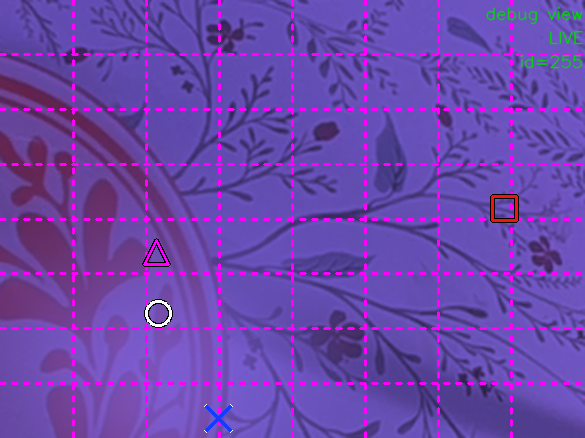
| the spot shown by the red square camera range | 23cm |
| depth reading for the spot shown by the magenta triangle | 13cm |
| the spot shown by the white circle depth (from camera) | 13cm |
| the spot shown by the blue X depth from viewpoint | 11cm |
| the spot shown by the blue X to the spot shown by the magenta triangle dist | 4cm |
